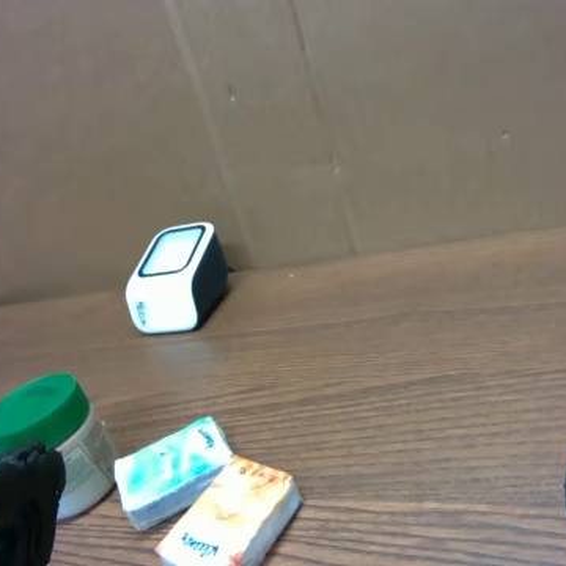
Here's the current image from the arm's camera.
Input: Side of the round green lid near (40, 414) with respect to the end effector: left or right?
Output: From what I can see, left.
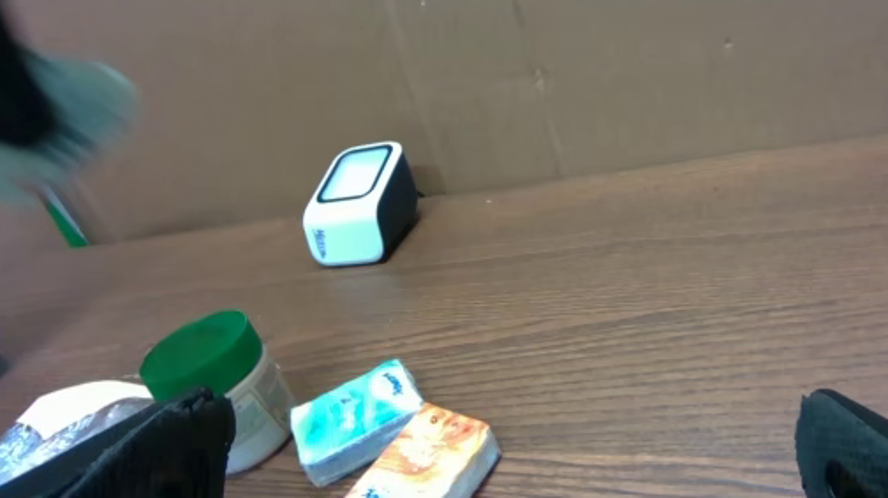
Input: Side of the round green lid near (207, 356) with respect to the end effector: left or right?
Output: From what I can see, left.
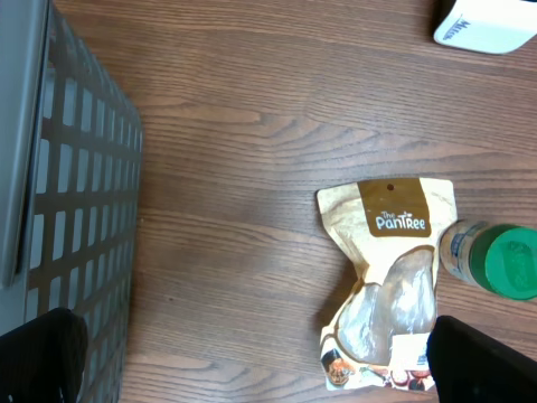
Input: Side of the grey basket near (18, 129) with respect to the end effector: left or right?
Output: From what I can see, left.
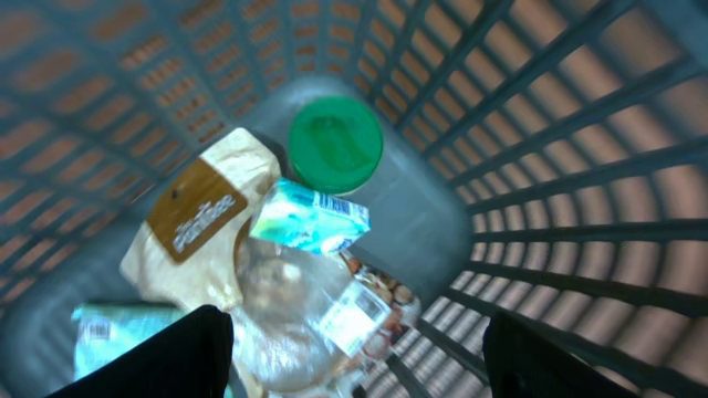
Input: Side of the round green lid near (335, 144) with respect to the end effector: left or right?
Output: From what I can see, left.
